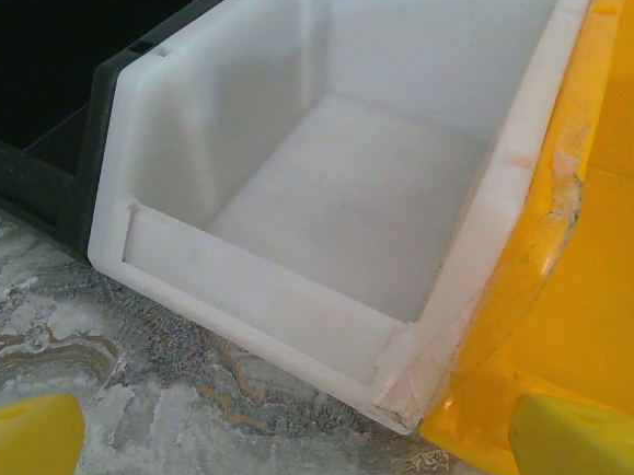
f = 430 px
Input: Which half of the frame is the better place to drop a tool that must not touch the part of the black rectangular plastic bin at (29,65), left or right?
A. left B. right
Output: B
Input: Would turning the camera right reduce the error in centring the black rectangular plastic bin at (29,65)?
A. yes B. no
Output: B
